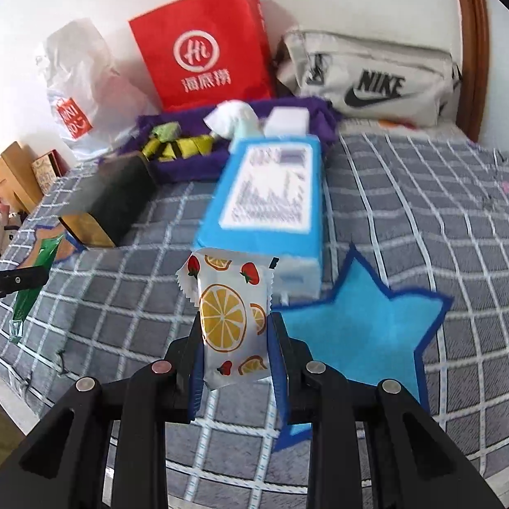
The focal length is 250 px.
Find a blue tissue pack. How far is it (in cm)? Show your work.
Position in the image: (266, 204)
Edges: (204, 215), (321, 216)
Size in the image = sqrt((321 - 204)**2 + (216 - 215)**2) = 117 px
Actual size ~ 8.7 cm
Distance from the camera = focal length * actual size / size in the image = 250 * 8.7 / 117 = 18.6 cm
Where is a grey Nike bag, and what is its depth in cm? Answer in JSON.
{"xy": [376, 80], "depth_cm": 30.3}
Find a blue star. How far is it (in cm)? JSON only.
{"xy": [371, 331], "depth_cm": 15.9}
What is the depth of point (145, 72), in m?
0.471
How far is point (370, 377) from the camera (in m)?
0.138
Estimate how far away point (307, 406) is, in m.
0.063
